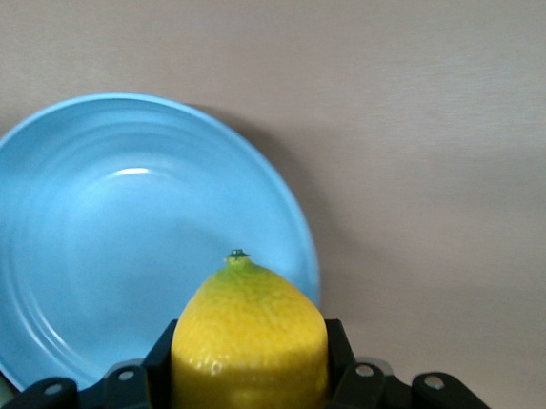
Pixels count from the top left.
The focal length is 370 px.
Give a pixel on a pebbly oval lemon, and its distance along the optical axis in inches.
[250, 351], 4 in
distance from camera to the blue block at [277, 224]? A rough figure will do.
Not in frame.
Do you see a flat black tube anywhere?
No.
